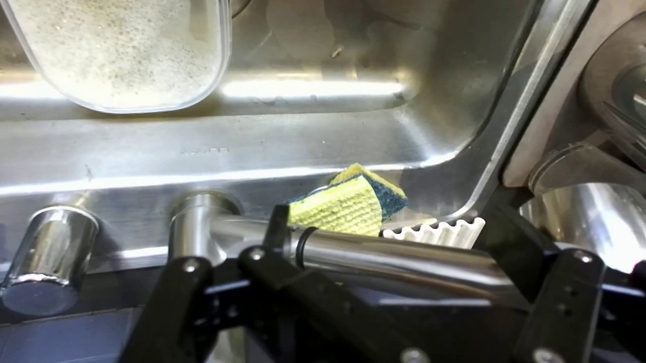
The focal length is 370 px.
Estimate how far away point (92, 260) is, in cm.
31.4
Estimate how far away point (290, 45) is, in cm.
37.2
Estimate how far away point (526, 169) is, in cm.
35.7
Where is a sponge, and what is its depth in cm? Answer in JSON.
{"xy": [338, 207], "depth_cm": 28.0}
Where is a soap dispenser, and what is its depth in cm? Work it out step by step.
Position in the image: (53, 257)
Endpoints: (28, 315), (74, 207)
Apparent size = sqrt((74 - 28)^2 + (315 - 207)^2) = 117 px
Actual size ≈ 7.8 cm
Distance from the camera = focal length * actual size / apparent size = 370 * 7.8 / 117 = 24.7 cm
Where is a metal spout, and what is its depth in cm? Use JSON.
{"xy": [403, 255], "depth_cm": 16.8}
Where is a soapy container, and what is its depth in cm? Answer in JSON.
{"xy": [126, 51], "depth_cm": 29.6}
